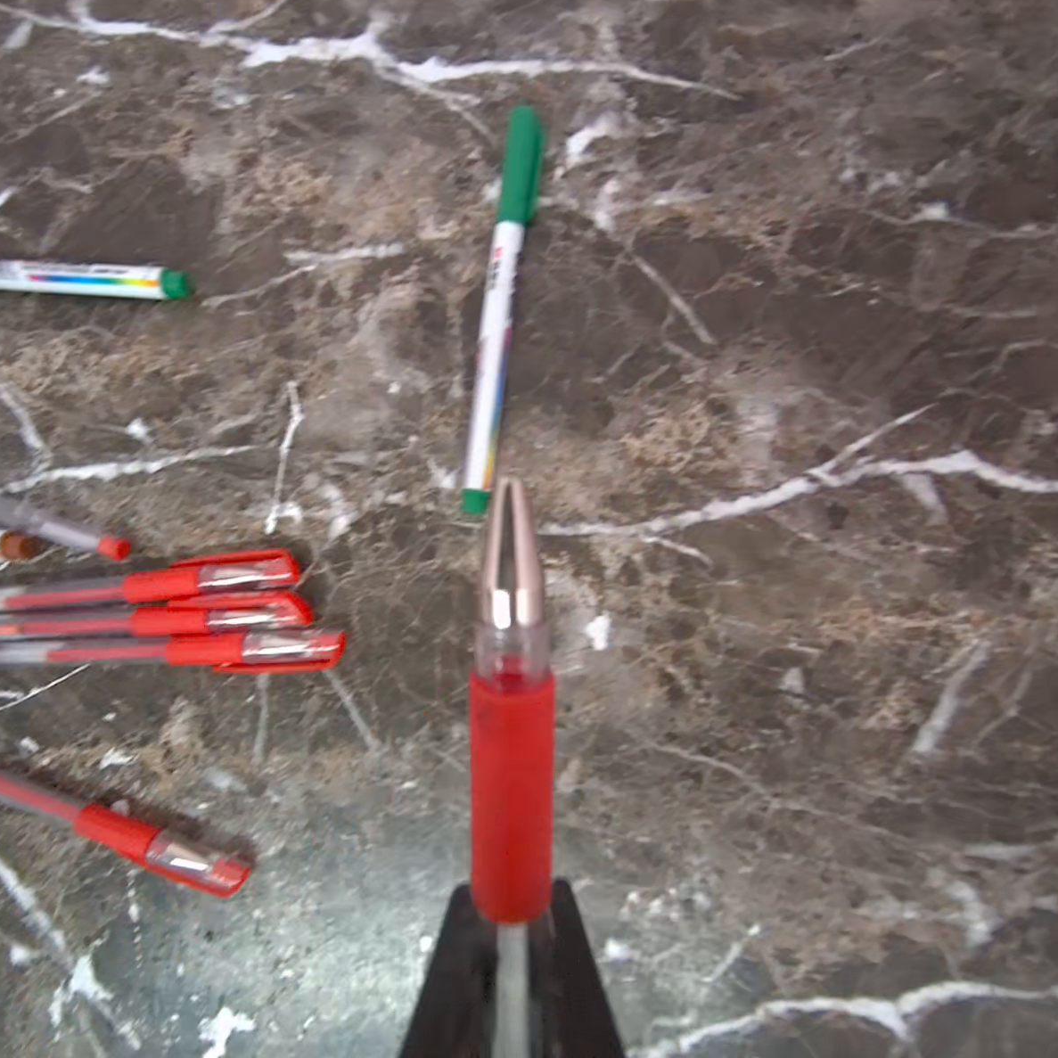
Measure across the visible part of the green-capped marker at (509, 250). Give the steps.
Actual size ≈ 14.3 cm
Opposite edges: (470, 513), (531, 107)
Size in pixels = √((531 - 470)² + (513 - 107)²) = 411 px
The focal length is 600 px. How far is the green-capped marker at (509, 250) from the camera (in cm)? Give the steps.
Distance = focal length × actual size / size in pixels = 600 × 14.3 / 411 = 20.9 cm
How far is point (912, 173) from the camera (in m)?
0.218
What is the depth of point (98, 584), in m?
0.226
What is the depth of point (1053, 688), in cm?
19.9
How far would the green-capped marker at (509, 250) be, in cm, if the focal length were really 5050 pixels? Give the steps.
Distance = focal length × actual size / size in pixels = 5050 × 14.3 / 411 = 175.7 cm
